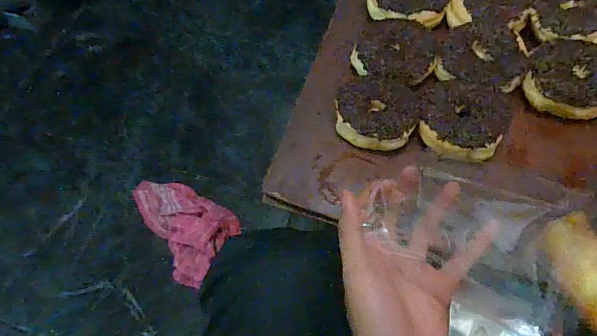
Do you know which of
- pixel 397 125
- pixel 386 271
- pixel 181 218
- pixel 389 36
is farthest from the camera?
pixel 181 218

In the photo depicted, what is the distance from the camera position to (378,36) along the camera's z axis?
1.505ft

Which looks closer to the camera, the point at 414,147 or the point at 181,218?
the point at 414,147

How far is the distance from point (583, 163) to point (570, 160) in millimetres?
13

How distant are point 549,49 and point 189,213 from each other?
65.9 centimetres

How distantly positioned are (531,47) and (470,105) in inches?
4.38

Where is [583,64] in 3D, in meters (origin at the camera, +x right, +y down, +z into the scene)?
(0.310, -0.113, 0.422)

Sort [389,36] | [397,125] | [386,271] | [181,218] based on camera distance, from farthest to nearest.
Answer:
[181,218] → [389,36] → [397,125] → [386,271]

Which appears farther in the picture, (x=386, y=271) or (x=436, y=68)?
(x=436, y=68)

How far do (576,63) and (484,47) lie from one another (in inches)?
3.76

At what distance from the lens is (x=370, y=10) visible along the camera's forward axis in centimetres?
50.1

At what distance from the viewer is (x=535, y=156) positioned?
41.5 centimetres

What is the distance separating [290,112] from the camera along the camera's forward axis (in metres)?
0.467

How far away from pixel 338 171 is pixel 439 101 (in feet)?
0.435

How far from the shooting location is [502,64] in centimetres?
43.3

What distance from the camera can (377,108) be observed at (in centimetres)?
42.0

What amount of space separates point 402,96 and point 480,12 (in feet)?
0.519

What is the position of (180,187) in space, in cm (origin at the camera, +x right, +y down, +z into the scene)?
(-26.1, 4.3, 85.5)

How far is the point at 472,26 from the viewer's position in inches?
18.14

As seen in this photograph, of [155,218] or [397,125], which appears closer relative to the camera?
[397,125]

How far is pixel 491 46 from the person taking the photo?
0.445m

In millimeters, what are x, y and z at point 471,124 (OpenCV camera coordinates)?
(177, -45, 395)

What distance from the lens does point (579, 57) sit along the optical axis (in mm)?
426
